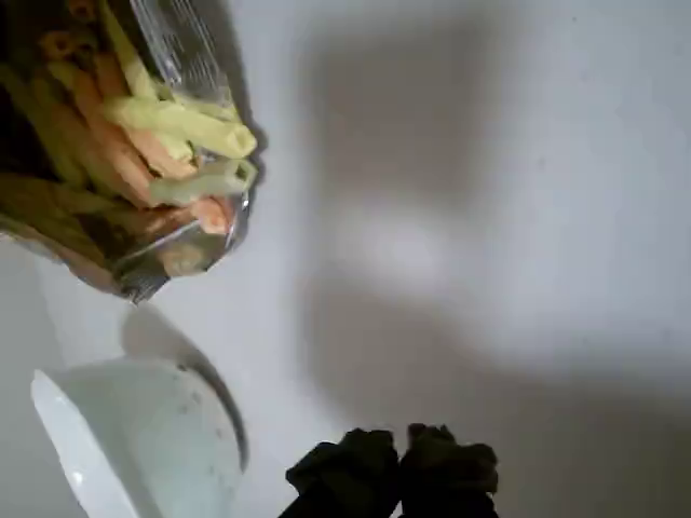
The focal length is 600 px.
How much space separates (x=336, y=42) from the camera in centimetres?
14.7

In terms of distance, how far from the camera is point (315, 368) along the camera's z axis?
0.205 meters

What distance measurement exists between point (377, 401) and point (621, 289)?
0.096m

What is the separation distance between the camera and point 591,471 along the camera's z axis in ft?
0.478

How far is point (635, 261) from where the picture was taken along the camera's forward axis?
0.388 ft

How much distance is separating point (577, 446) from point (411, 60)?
0.109 metres

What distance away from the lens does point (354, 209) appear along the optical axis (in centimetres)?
16.5

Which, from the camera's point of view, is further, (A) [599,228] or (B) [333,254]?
(B) [333,254]

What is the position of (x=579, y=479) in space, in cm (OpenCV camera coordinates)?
(5.4, 6.3, 14.9)

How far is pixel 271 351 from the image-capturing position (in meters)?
0.219

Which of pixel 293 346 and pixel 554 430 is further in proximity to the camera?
pixel 293 346

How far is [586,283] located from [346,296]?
78 millimetres

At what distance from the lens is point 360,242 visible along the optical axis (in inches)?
6.61

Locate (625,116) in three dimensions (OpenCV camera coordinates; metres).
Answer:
(0.048, -0.028, 0.108)

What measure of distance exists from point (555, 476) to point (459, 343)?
0.049 m

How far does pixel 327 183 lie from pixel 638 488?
124mm

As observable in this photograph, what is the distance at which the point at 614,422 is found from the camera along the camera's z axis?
13.5 centimetres

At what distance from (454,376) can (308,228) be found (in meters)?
0.062

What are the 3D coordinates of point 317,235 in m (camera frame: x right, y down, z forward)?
(-0.021, -0.006, 0.178)

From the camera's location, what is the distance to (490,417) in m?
0.162

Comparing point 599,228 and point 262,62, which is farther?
point 262,62
